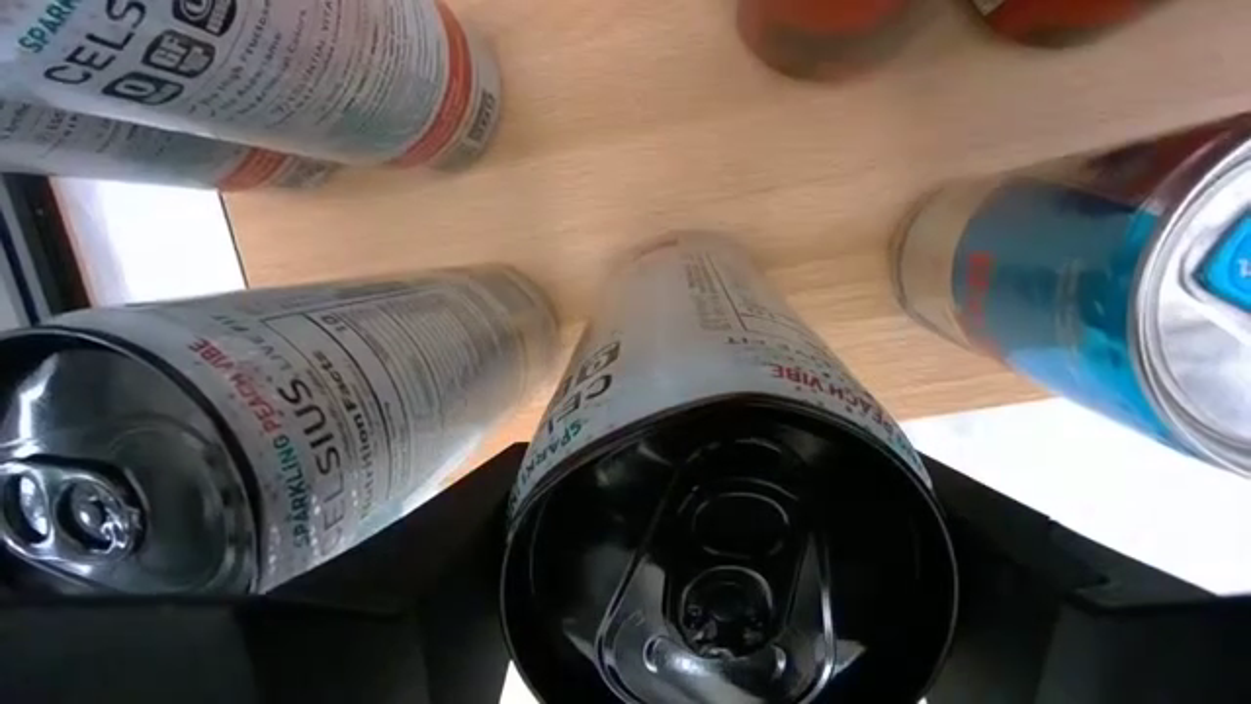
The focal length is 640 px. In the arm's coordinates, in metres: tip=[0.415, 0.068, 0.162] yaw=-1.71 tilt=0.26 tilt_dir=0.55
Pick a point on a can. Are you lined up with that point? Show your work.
Can: pixel (728, 528)
Spot straight below the gripper: (689, 469)
Gap right in the image ≈ 0.008 m
Gap up in the image ≈ 0.004 m
Image right, in the arm's axes = (cos(yaw), sin(yaw)) = (cos(-1.71), sin(-1.71)) = (-0.139, -0.990)
Image up, in the arm's axes = (-sin(yaw), cos(yaw)) = (0.990, -0.139)
Move = gap right · image right + gap up · image up = 0.008 · (-0.139, -0.990) + 0.004 · (0.990, -0.139) = (0.003, -0.008) m
New position = tip + move = (0.415, 0.068) + (0.003, -0.008) = (0.418, 0.060) m
Length of the move = √(0.003² + (-0.008)²) = 0.009 m
Lined up (within 0.02 m)? 0.009 < 0.02, so yes
